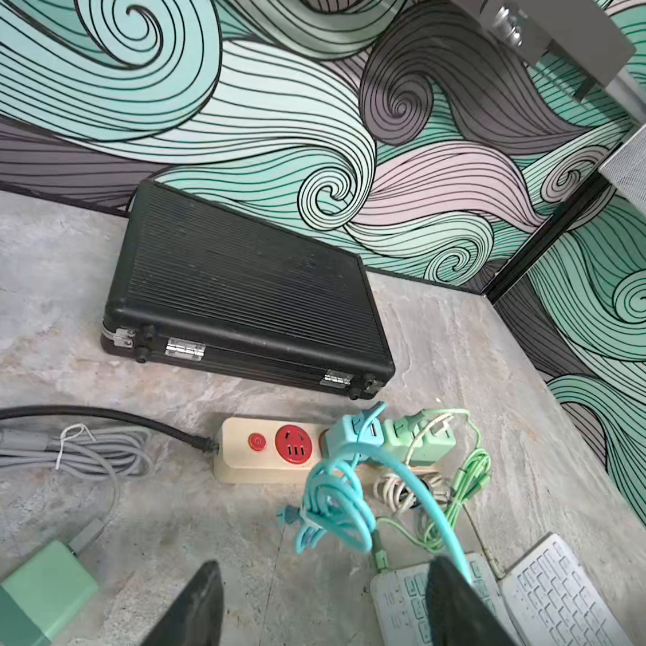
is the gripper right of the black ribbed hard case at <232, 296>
yes
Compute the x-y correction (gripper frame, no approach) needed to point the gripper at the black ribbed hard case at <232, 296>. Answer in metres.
Move the gripper 0.093 metres to the left and 0.041 metres down.
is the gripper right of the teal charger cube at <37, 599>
yes
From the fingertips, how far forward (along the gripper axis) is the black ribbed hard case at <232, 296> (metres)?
About 0.303 metres.
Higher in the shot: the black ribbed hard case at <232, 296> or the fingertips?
In the shot, the black ribbed hard case at <232, 296> appears higher than the fingertips.
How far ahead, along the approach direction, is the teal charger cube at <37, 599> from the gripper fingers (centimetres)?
About 7.3 centimetres, forward only.
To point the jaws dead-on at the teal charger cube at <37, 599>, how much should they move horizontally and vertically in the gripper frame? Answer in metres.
To line the gripper up with the teal charger cube at <37, 599> in its own frame, it should move 0.163 metres to the left and 0.128 metres down.
